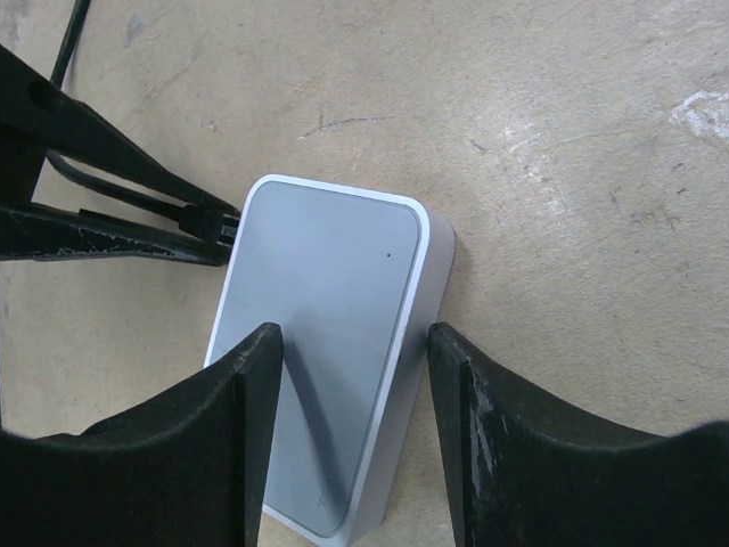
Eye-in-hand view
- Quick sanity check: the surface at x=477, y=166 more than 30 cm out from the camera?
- no
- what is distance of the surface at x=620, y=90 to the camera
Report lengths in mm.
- Maybe 135 mm.
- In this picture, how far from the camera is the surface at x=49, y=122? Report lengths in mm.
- It's 141 mm away.
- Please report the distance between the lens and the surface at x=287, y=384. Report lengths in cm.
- The depth is 15.0 cm.
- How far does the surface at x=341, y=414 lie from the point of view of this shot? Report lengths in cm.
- Depth: 14.1 cm.
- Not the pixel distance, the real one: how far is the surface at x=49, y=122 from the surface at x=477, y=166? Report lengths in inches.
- Close to 5.0 in.
